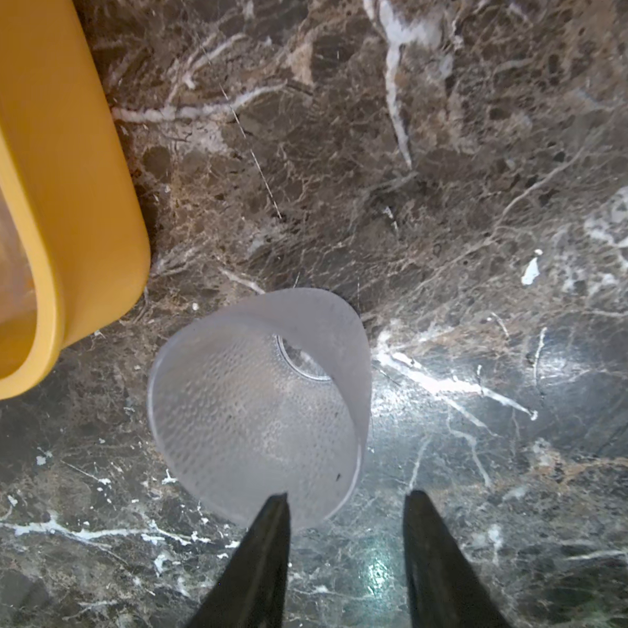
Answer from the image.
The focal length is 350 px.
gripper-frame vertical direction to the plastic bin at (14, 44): Up
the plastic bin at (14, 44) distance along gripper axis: 8.0 centimetres
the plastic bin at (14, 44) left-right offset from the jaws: Left: 10.8 centimetres
